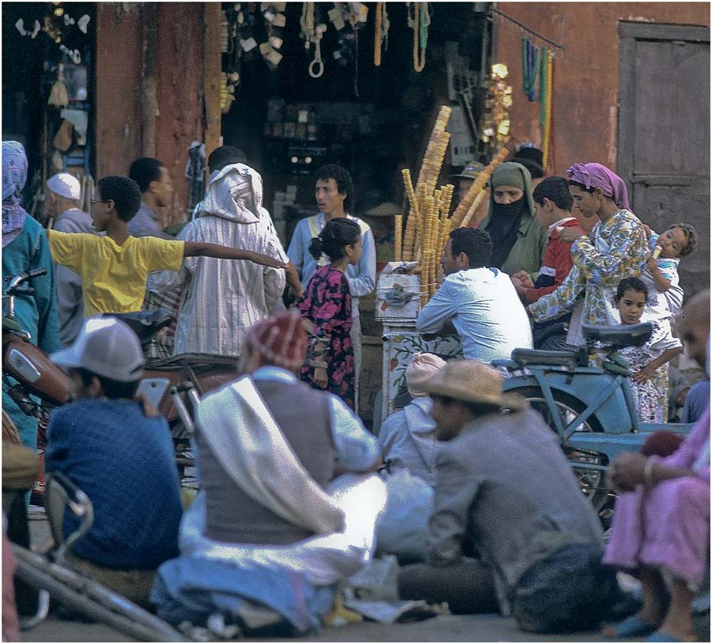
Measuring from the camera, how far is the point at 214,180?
48.9 feet

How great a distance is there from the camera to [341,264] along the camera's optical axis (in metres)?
15.5

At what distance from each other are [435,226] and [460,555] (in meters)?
6.45

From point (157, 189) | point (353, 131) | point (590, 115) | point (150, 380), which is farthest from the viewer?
point (353, 131)

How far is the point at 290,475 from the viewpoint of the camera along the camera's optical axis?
8672mm

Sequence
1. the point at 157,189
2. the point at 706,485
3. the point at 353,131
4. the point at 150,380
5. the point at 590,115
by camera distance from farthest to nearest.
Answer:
the point at 353,131, the point at 590,115, the point at 157,189, the point at 150,380, the point at 706,485

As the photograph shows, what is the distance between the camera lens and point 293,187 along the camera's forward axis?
24437 mm

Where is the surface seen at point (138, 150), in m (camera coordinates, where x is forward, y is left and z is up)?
(19.05, 1.59, 1.25)

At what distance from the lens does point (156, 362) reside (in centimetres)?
1351

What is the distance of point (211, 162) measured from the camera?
52.8 ft

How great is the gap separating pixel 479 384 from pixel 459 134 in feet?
37.6

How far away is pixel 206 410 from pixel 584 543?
4.78 feet

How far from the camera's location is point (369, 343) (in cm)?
1898

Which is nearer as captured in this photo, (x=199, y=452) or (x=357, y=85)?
(x=199, y=452)

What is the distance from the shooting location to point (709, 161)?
68.6ft

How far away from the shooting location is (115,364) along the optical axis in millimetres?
9242

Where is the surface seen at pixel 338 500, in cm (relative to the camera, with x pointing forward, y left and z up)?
(930, 6, -64)

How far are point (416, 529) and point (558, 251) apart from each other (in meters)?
4.57

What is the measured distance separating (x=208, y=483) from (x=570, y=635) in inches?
56.7

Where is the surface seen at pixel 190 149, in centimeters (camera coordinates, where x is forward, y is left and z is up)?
(1905, 121, 126)

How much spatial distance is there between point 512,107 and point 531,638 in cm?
1138

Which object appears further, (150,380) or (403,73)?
(403,73)
